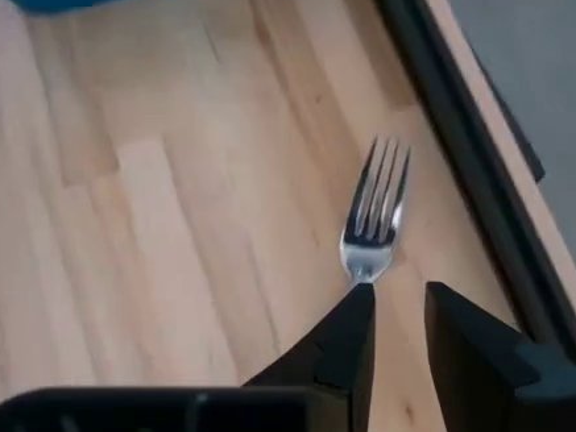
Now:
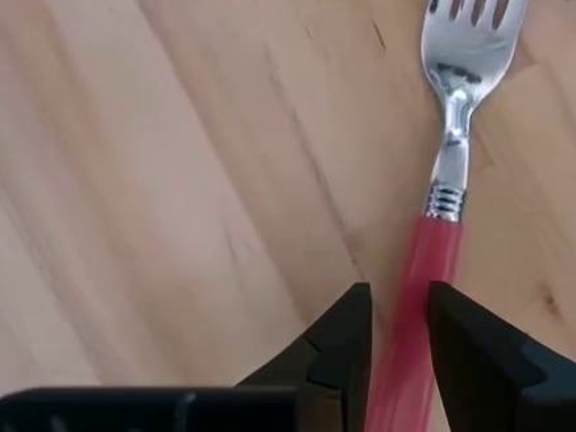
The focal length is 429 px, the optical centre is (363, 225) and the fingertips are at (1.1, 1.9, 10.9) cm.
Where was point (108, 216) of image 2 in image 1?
[138, 330]
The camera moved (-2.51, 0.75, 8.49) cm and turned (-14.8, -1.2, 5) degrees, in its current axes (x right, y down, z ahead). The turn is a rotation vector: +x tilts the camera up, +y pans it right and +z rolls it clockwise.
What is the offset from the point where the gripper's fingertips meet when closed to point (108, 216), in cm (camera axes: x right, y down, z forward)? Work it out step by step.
Match in image 1: (138, 330)
Lens distortion: small
With the camera's turn undone = (138, 330) rotated by (14.8, 1.2, -5) degrees = (161, 235)
Parallax in x = 161 - 108 = 53 px
Pixels from centre = 161 - 363 = -202 px
Depth = (focal length * move right - pixels from centre * move ahead) / parallax = (429 * (-2.51) - (-202) * 8.49) / 53 = (-1076.79 - (-1714.98)) / 53 = 638.19 / 53 = 12.0 cm
Right of the camera = (x - centre x) * depth / focal length = (108 - 363) * 12.0 / 429 = -7.1 cm
Down from the camera = (y - centre y) * depth / focal length = (216 - 225) * 12.0 / 429 = -0.3 cm
Offset = (right, down, depth) - fingertips = (-7.1, -0.3, 12.0) - (1.1, 1.9, 10.9) = (-8.2, -2.2, 1.1) cm
Would the fingertips close on that exact spot? no
